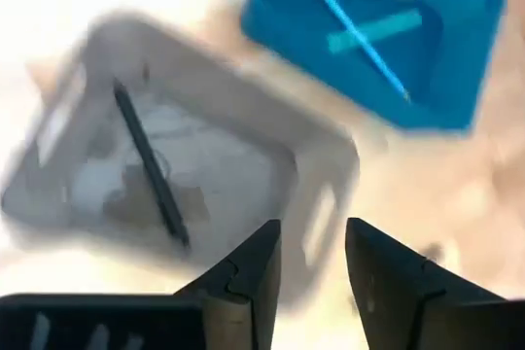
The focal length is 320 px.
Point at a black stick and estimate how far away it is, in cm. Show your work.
Pixel: (167, 204)
Opposite edges: (115, 82), (183, 244)
Apparent size = sqrt((183 - 115)**2 + (244 - 82)**2) = 176 px
Physical size ~ 14.1 cm
Distance = focal length * physical size / apparent size = 320 * 14.1 / 176 = 25.6 cm
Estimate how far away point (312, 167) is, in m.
0.288
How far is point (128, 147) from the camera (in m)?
0.248
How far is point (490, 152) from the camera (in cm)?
44.2
